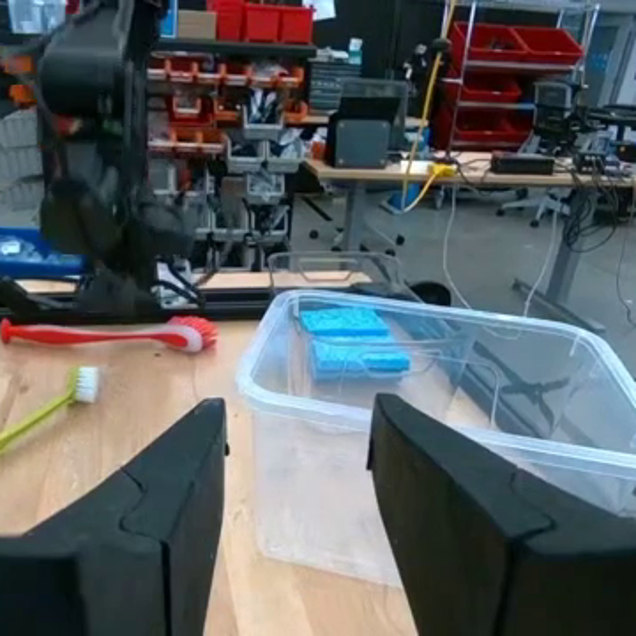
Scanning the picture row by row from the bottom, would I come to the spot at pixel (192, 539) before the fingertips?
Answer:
yes
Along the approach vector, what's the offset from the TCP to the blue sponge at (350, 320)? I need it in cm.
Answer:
37.1
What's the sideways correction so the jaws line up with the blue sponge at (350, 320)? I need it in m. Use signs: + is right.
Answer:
0.087
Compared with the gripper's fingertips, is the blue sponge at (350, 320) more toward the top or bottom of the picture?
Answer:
top
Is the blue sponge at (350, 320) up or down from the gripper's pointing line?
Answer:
down
